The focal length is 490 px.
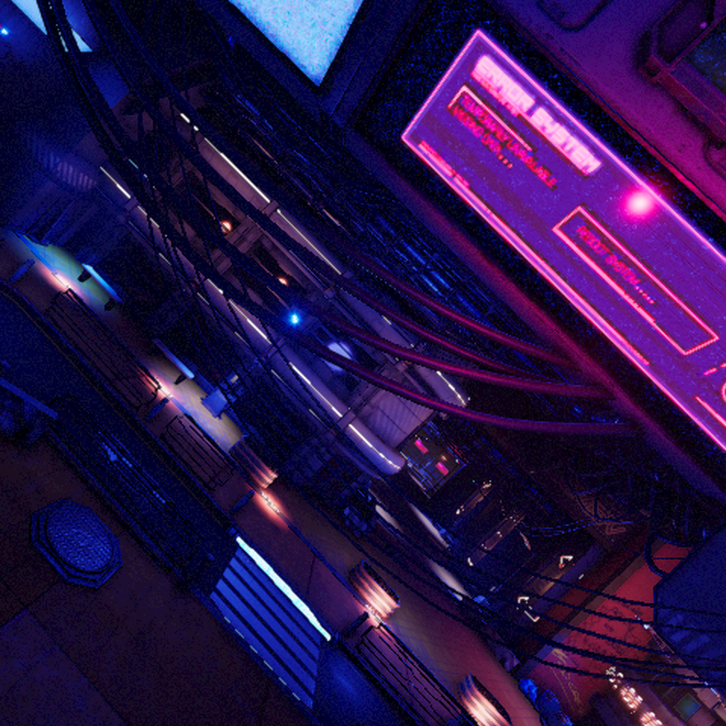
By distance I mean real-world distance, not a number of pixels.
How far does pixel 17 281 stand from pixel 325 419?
545 inches

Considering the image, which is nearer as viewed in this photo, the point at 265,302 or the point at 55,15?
the point at 55,15

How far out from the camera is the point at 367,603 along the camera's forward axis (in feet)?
67.4

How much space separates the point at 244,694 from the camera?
1087 centimetres

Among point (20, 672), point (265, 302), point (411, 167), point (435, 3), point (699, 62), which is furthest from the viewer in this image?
point (265, 302)

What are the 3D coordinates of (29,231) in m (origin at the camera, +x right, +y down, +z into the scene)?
(-14.92, -5.91, 20.06)

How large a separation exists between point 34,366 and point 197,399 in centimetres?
903

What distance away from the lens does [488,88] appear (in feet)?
12.0

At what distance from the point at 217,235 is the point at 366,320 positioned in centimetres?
1886

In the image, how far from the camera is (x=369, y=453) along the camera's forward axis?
23.6m

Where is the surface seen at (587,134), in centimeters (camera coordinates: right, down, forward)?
(159, -165, 352)

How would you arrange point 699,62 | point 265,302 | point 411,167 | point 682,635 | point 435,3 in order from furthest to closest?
point 265,302
point 682,635
point 411,167
point 435,3
point 699,62

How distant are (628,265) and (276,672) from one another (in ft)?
42.7

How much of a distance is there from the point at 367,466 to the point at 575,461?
1057cm

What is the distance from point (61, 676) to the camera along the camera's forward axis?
25.2ft

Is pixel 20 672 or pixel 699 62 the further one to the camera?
pixel 20 672

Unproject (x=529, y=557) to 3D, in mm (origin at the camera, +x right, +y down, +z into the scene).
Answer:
(12141, 14238, 38434)

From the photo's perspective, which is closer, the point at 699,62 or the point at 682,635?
the point at 699,62

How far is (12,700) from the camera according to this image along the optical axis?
270 inches

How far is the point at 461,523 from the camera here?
50.1m

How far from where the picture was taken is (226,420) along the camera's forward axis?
23391mm

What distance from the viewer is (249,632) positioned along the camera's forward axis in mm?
12957

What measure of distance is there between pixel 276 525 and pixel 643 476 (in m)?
14.0
